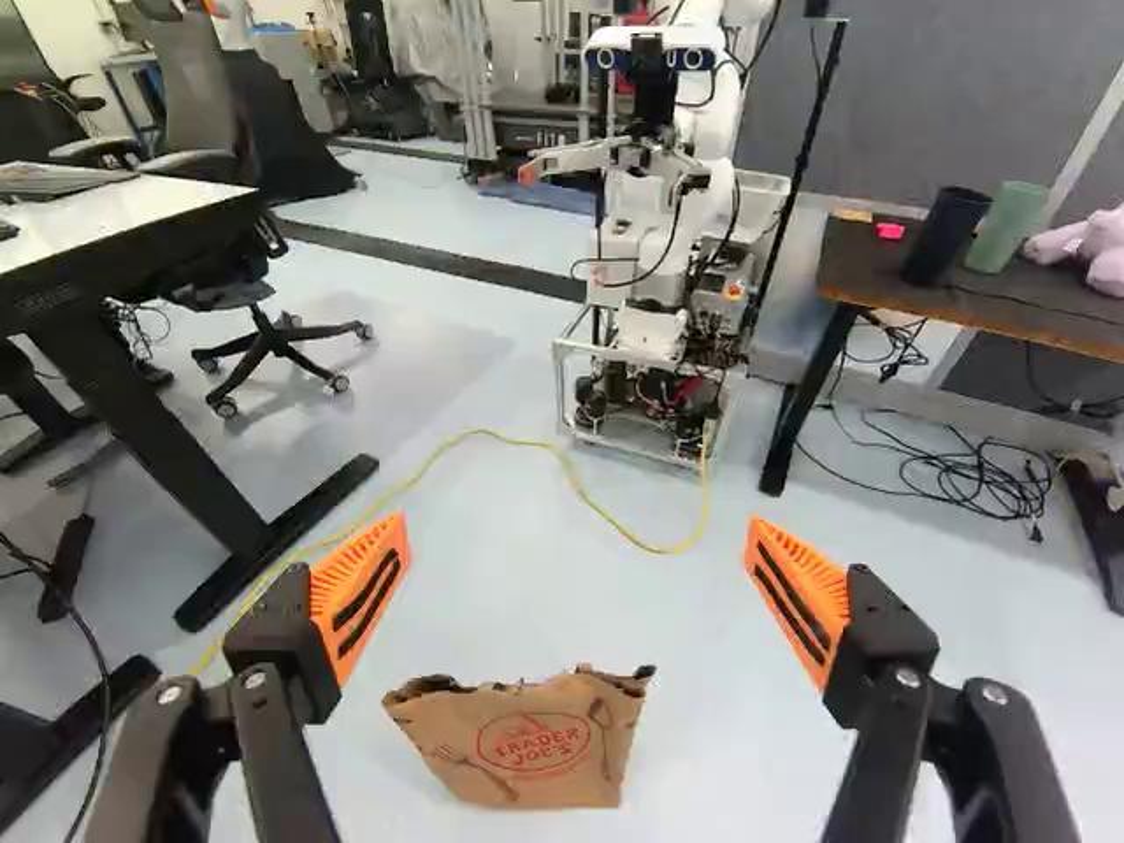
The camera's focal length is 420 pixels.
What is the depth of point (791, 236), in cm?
133.3
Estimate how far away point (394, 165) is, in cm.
448.1
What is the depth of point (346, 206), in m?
3.390
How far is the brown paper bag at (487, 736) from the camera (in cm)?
62.7
